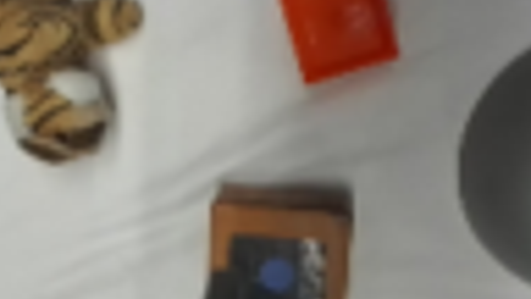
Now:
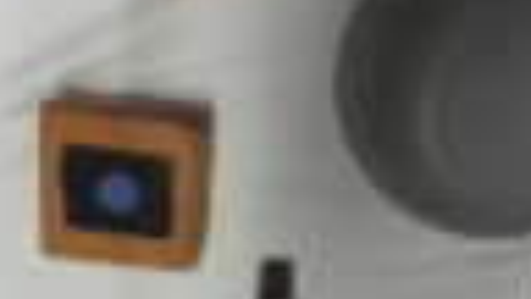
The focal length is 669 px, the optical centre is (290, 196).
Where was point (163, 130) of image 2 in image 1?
[316, 218]
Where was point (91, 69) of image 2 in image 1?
[245, 168]
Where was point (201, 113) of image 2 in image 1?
[344, 202]
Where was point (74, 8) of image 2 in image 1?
[233, 117]
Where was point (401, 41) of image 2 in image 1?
[528, 139]
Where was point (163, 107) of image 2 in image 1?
[311, 198]
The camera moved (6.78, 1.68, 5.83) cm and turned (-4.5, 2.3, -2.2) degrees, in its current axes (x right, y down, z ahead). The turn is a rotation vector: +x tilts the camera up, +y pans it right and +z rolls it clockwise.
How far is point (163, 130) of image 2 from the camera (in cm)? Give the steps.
Same point in image 1: (316, 218)
Lens distortion: small
Corrected for the turn = (316, 218) rotated by (4.5, -2.3, 2.2) degrees = (289, 166)
Shift in x = 289 - 163 = 126 px
Pixels from centre = 289 - 290 = -1 px
Depth = (focal length · move right - pixels from centre · move ahead) / shift = (669 · 6.78 - (-1) · 5.83) / 126 = (4535.82 - (-5.83)) / 126 = 4541.65 / 126 = 36.0 cm
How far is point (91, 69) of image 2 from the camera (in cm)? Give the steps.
Same point in image 1: (245, 168)
Lens distortion: small
Corrected for the turn = (245, 168) rotated by (4.5, -2.3, 2.2) degrees = (220, 113)
Shift in x = 220 - 91 = 129 px
Pixels from centre = 220 - 290 = -70 px
Depth = (focal length · move right - pixels from centre · move ahead) / shift = (669 · 6.78 - (-70) · 5.83) / 129 = (4535.82 - (-408.1)) / 129 = 4943.92 / 129 = 38.3 cm
